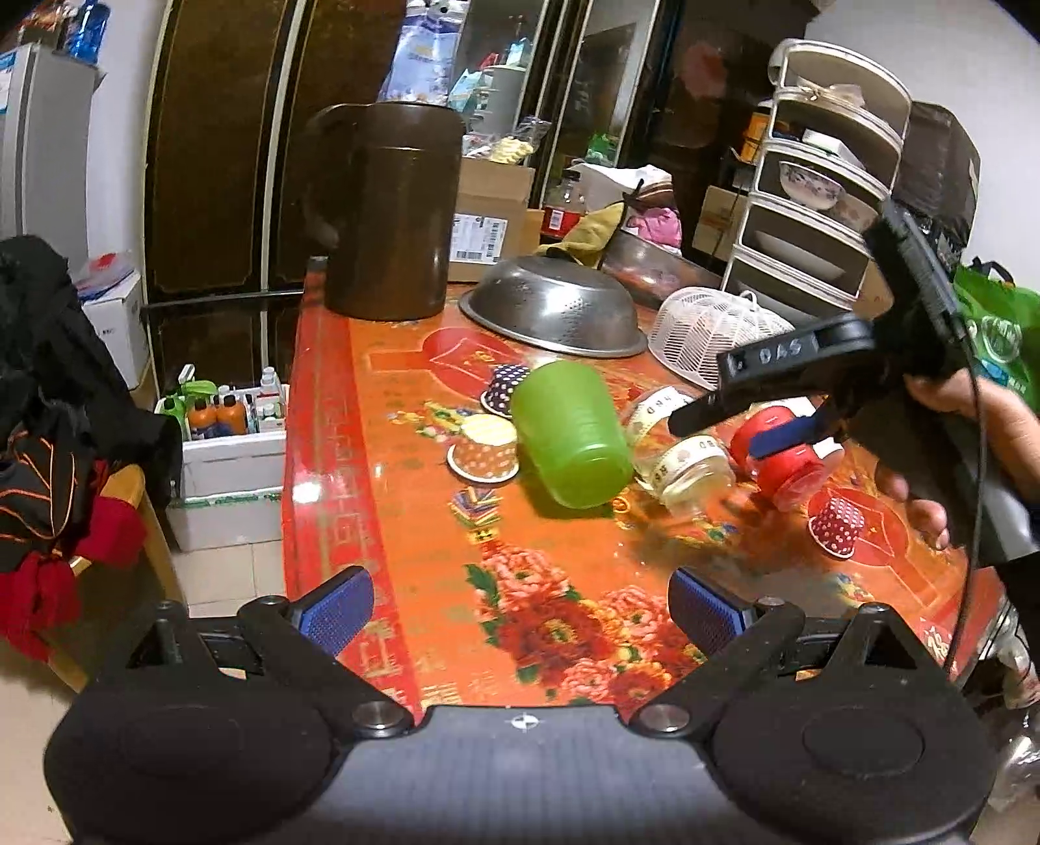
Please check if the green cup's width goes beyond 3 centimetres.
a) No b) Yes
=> b)
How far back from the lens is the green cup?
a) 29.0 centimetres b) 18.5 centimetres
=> a)
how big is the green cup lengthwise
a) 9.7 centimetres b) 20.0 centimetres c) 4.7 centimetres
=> a)
